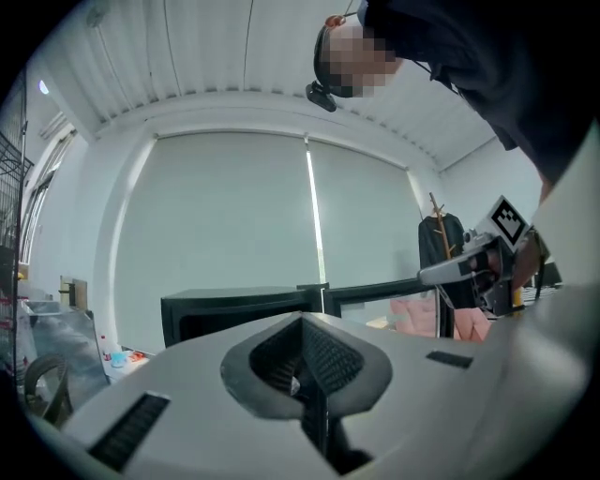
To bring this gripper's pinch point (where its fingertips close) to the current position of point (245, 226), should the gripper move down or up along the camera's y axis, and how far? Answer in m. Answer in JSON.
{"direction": "up", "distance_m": 0.171}

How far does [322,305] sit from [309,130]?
1.868 metres

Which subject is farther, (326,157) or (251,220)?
(326,157)

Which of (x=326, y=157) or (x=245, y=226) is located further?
(x=326, y=157)

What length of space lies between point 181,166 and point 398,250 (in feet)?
8.294

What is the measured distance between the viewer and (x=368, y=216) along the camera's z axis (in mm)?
1450

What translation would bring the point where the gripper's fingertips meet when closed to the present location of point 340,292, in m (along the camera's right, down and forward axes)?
(0.094, 0.080, 0.231)

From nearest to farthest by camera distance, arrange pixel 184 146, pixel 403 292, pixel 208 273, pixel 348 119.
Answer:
pixel 403 292
pixel 208 273
pixel 184 146
pixel 348 119

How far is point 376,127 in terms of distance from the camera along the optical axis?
5.109ft

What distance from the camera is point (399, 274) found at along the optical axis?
4.568 feet

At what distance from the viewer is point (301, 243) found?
46.67 inches

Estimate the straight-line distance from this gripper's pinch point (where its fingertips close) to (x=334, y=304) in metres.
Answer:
0.267

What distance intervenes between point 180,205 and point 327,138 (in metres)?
1.783

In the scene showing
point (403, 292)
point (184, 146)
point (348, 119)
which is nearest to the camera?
point (403, 292)

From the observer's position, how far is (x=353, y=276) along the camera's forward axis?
1239 millimetres

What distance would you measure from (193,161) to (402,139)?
2910mm

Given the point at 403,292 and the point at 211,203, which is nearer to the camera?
the point at 403,292

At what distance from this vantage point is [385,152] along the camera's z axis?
1741 millimetres

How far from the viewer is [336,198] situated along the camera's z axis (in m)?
1.387

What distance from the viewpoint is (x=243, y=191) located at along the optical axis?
3.826 ft

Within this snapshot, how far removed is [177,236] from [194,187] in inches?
18.29

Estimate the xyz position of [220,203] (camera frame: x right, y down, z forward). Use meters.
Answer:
(-0.682, -0.316, 1.092)

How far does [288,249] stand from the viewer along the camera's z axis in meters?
1.144

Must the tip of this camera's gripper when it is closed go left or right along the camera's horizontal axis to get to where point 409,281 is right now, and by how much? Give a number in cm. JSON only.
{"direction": "right", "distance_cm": 28.7}

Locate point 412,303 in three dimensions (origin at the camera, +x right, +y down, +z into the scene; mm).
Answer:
(796, 448, 809)

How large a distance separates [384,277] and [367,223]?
59.4cm

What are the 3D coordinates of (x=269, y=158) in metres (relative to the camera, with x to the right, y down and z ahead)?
(-0.321, -0.844, 1.315)
